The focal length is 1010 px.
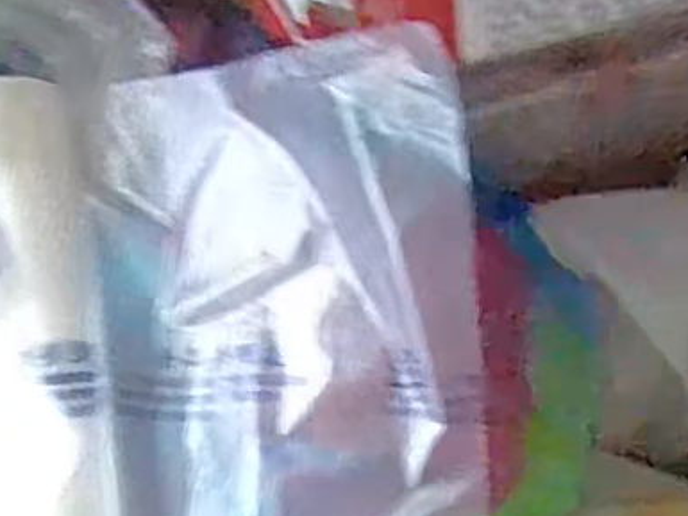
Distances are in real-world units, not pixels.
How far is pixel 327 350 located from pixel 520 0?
179 mm

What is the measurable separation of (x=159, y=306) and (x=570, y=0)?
0.237 meters

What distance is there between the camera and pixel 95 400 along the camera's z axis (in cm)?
47.1

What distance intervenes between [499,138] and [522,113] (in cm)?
1.9

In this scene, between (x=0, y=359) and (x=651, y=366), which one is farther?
(x=651, y=366)

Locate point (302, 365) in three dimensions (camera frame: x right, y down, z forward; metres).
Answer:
(-0.019, 0.050, 0.467)

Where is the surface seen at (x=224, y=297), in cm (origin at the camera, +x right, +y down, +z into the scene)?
(-5.8, 1.9, 48.4)

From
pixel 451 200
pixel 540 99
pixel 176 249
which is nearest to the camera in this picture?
pixel 451 200

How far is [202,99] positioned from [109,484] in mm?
190

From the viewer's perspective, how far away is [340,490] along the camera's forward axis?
1.472ft

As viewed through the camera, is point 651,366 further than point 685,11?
Yes

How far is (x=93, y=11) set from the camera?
53.2cm

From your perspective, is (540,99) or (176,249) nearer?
(176,249)

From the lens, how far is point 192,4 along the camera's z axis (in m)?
0.609

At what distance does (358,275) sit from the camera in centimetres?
46.6

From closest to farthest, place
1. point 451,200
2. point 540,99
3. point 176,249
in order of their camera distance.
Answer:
point 451,200 < point 176,249 < point 540,99

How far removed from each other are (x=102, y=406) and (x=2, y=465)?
0.054 metres

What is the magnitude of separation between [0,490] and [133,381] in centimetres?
8.0

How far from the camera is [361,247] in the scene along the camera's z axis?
1.527 ft

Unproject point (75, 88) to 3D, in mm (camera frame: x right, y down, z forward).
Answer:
(-140, -89, 522)

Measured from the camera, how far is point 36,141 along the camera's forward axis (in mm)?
509

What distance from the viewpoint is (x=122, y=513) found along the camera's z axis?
0.452m

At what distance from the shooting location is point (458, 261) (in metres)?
0.449
